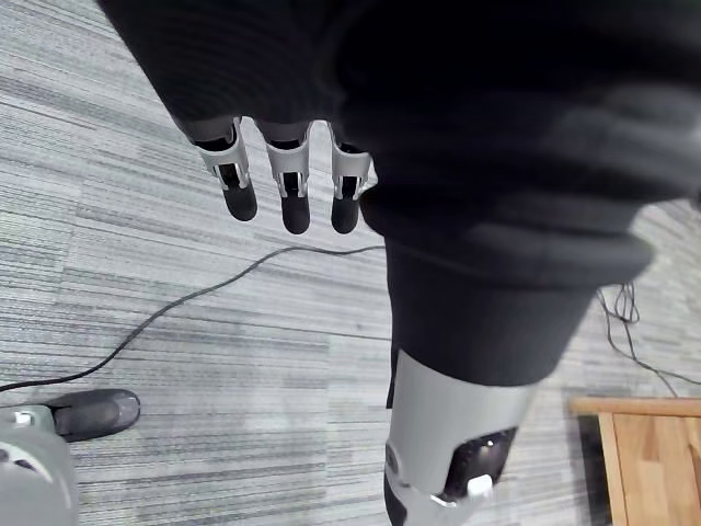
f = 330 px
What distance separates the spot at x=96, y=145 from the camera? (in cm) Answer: 60.8cm
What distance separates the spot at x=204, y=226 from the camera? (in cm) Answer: 65.6cm
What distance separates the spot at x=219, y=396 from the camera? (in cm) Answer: 59.3cm
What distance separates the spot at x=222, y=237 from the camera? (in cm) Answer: 66.6cm
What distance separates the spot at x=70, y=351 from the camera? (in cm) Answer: 53.0cm
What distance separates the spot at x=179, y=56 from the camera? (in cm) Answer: 6.7cm
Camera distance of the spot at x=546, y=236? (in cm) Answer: 5.9cm
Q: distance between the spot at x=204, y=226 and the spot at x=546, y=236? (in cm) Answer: 69.2cm
